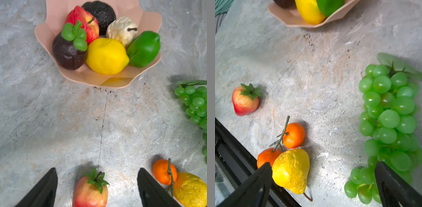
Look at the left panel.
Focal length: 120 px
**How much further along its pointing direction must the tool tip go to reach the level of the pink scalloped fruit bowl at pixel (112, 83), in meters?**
Around 0.151 m forward.

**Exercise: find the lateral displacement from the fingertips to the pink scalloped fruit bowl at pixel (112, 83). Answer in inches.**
Looks like 1.3 in to the right.

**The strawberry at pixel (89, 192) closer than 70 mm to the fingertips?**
No

